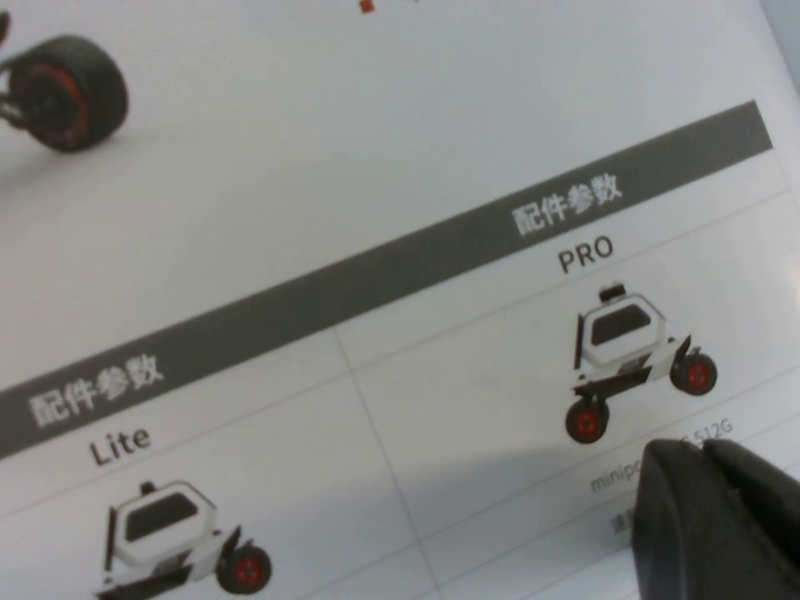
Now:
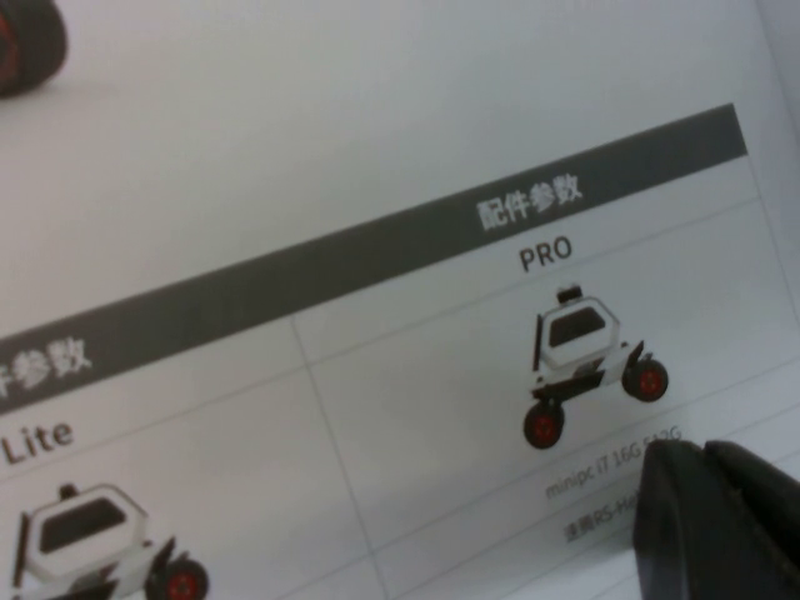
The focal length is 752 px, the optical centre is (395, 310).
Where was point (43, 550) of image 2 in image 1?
[128, 539]
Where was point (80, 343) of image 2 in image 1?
[152, 359]
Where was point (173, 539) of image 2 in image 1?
[239, 528]
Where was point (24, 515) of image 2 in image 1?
[111, 509]
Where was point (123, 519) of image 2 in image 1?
[195, 511]
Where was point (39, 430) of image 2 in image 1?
[121, 436]
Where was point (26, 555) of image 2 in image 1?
[115, 543]
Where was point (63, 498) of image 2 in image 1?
[143, 493]
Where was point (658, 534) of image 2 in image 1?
on the gripper
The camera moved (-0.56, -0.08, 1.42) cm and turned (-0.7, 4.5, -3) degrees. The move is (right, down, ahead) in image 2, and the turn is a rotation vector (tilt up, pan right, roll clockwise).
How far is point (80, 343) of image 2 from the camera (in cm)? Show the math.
Match in image 1: (152, 359)
Lens distortion: small
Without the rotation = (152, 359) rotated by (0.7, -4.5, 3) degrees = (83, 336)
Disparity in y = 336 - 343 = -7 px, too small to triangulate
Estimated depth ~ 10.7 cm
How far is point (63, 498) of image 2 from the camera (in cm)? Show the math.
Match in image 1: (143, 493)
Lens distortion: small
Without the rotation = (143, 493) rotated by (0.7, -4.5, 3) degrees = (67, 473)
Disparity in y = 473 - 498 = -25 px
Pixels from centre = 473 - 310 = 163 px
Depth = (focal length * move down - pixels from centre * move ahead) / disparity = (752 * (-0.08) - 163 * 1.42) / (-25) = (-60.16 - 231.46) / (-25) = -291.62 / (-25) = 11.7 cm
